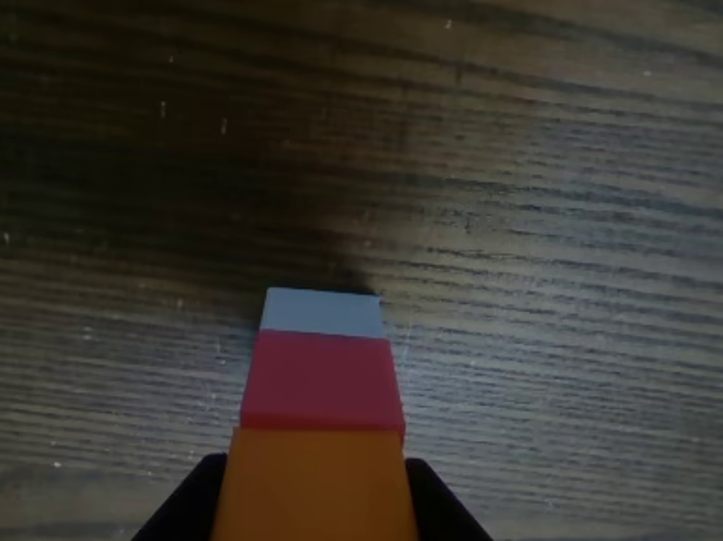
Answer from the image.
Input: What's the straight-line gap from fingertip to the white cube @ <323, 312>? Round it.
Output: About 4 cm from the white cube @ <323, 312>.
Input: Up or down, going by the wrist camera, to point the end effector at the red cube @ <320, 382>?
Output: That's a move up.
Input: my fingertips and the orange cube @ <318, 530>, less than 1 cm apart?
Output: no
